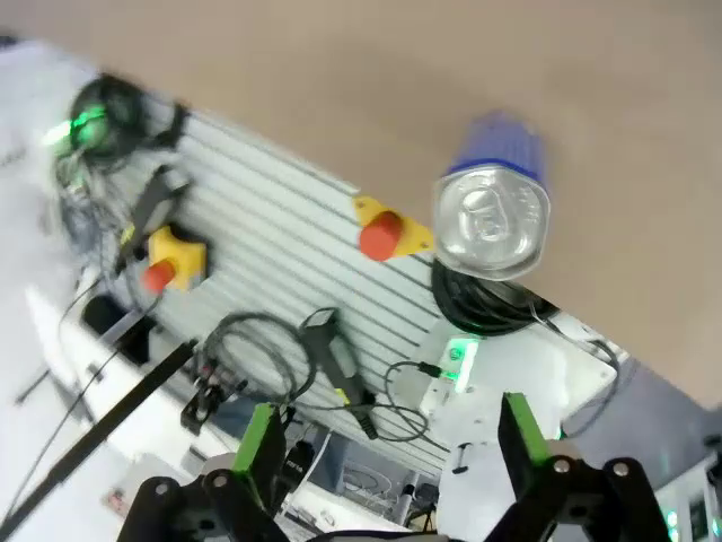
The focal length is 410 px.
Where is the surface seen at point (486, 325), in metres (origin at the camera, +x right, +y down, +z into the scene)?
(0.146, 0.045, 0.421)

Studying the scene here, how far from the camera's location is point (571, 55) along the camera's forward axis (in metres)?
0.20

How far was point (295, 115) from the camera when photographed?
294 millimetres

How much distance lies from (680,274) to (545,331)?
0.19m

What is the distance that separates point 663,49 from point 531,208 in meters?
0.17

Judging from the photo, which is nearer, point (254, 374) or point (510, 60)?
point (510, 60)

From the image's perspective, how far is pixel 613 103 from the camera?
198mm

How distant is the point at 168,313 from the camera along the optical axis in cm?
71.0

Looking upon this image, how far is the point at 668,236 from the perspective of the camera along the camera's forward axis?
0.22 metres

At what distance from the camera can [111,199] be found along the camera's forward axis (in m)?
0.60

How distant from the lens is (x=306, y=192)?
46.4cm

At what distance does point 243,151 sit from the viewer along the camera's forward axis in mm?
470

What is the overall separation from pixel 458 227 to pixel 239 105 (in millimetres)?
238

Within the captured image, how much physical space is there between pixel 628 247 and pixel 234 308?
1.771 ft

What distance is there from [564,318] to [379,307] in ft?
0.73

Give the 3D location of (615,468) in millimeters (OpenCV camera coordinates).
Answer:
(67, 46, 81)

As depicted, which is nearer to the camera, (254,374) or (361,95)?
(361,95)

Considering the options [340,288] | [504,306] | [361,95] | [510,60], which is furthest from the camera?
[340,288]

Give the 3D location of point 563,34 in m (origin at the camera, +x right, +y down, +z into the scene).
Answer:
(0.127, -0.148, 0.189)

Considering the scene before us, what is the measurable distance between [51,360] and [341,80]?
4.075ft

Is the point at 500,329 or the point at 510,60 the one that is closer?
the point at 510,60

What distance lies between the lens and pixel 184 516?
8.7cm

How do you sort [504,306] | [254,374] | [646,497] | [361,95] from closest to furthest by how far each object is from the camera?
[646,497] → [361,95] → [504,306] → [254,374]
